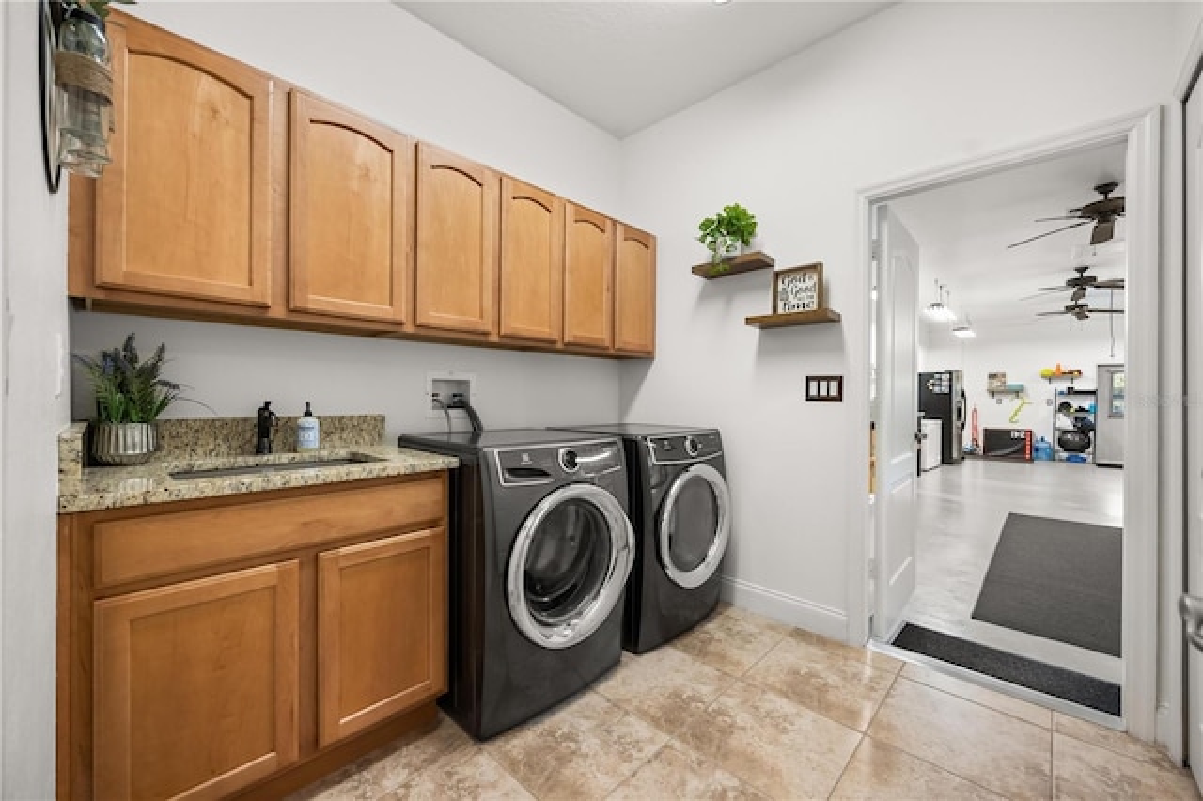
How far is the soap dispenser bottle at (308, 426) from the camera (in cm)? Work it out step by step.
Edge pixels: (307, 401), (307, 450)
Real size ≈ 18.5 cm
Size in the image = 450 - 401 = 49 px
Focal length ≈ 490 px
Depth = focal length × real size / size in the image = 490 × 18.5 / 49 = 185.0 cm
